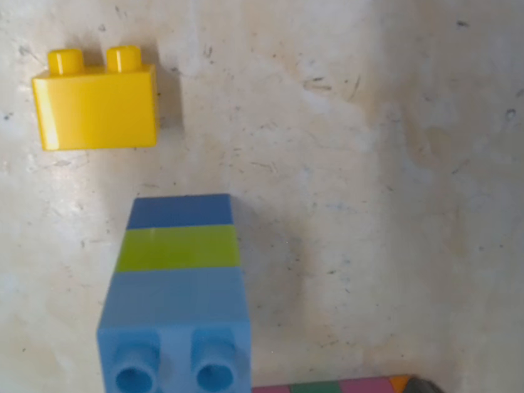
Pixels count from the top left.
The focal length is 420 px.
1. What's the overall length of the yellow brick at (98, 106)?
Around 0.032 m, longest side.
